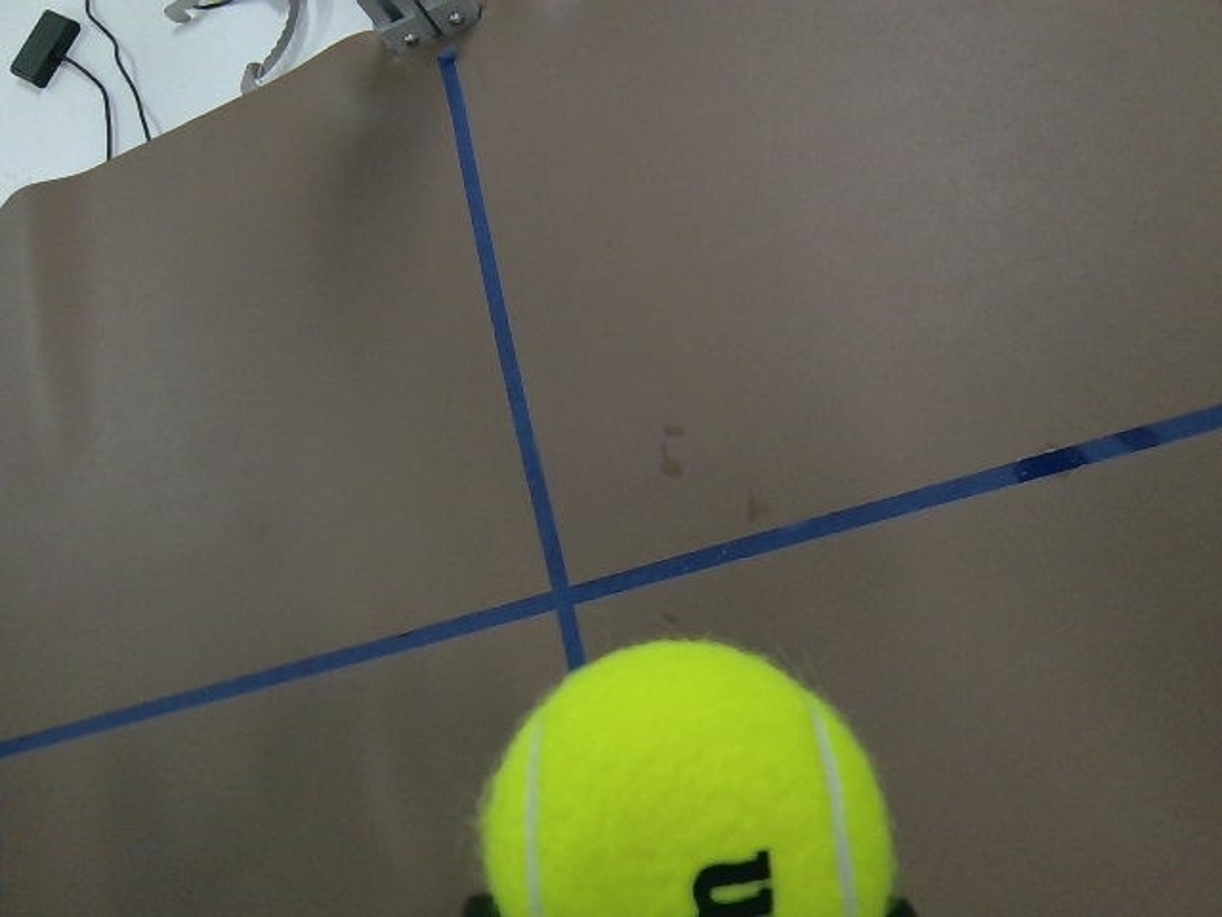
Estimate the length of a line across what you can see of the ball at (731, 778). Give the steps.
Physical size ≈ 6.2 cm
Edge pixels: (491, 778), (875, 778)
Size in the image = 875 − 491 = 384 px
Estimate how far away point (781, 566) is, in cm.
42.7
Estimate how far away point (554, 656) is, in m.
0.454
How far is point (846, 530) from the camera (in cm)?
42.1
